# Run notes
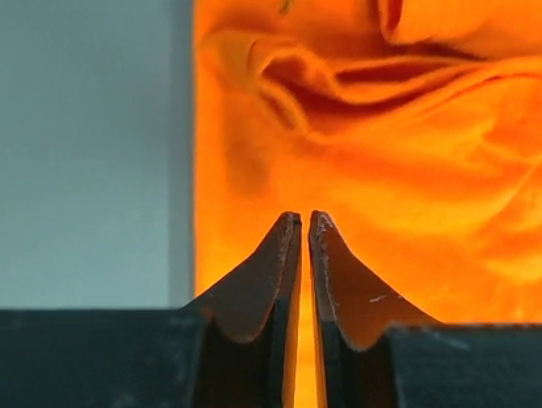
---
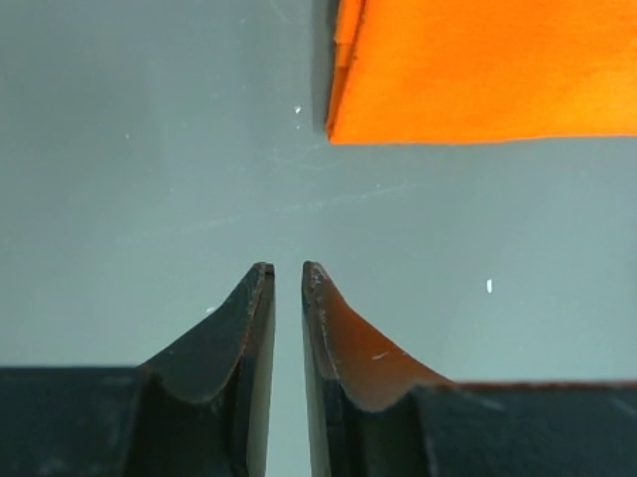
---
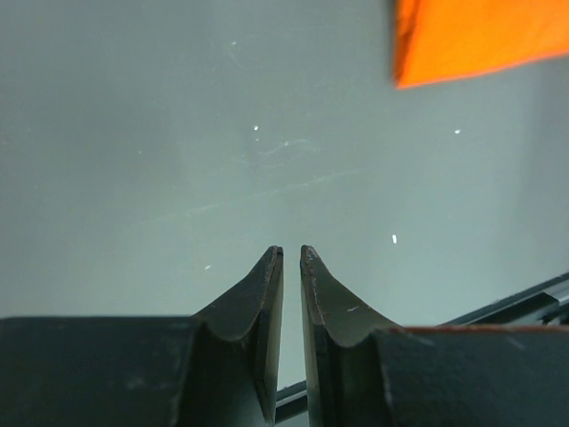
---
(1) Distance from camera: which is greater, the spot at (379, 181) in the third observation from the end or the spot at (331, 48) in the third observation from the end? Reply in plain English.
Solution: That's the spot at (379, 181) in the third observation from the end.
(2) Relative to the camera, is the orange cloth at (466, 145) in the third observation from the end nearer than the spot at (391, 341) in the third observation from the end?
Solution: No
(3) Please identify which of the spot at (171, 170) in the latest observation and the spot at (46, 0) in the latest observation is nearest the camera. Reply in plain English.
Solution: The spot at (46, 0) in the latest observation, I think.
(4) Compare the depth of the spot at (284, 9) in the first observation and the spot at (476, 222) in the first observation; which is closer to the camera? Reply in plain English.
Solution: That would be the spot at (284, 9) in the first observation.
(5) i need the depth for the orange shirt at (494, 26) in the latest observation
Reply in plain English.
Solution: The camera is 0.23 m from the orange shirt at (494, 26) in the latest observation.
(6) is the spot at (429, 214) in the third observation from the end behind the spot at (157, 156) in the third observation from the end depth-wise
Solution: Yes
